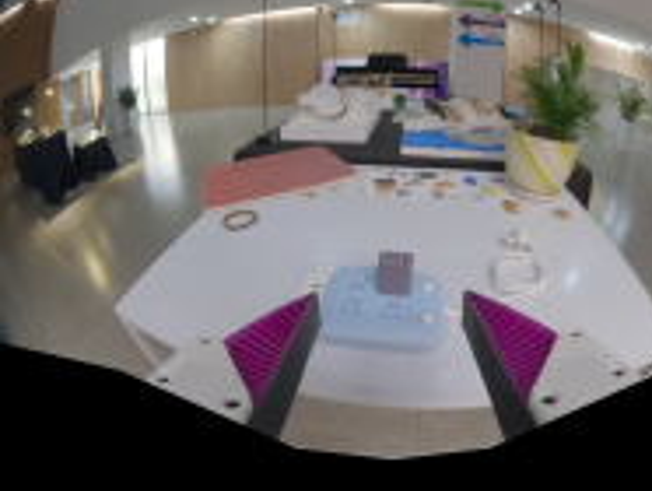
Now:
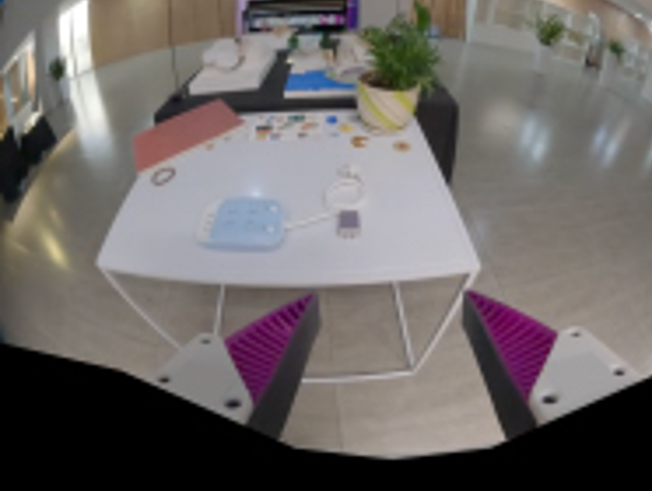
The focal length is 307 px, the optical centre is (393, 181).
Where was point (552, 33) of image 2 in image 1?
[633, 107]
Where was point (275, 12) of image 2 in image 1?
[365, 80]
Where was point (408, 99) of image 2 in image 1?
[570, 155]
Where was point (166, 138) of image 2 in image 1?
[249, 177]
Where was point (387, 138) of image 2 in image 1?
[541, 204]
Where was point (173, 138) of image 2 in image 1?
[260, 177]
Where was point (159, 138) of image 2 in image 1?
[239, 176]
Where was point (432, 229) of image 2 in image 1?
[629, 311]
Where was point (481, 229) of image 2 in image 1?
hidden
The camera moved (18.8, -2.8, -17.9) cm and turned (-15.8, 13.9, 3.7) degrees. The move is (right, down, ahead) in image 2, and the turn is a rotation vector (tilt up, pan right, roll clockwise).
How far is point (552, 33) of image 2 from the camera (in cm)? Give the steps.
In image 1: (633, 107)
Lens distortion: too large to triangulate
Estimated depth: about 443.6 cm
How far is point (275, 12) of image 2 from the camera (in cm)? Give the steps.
In image 1: (365, 80)
Lens distortion: too large to triangulate
Estimated depth: about 336.5 cm
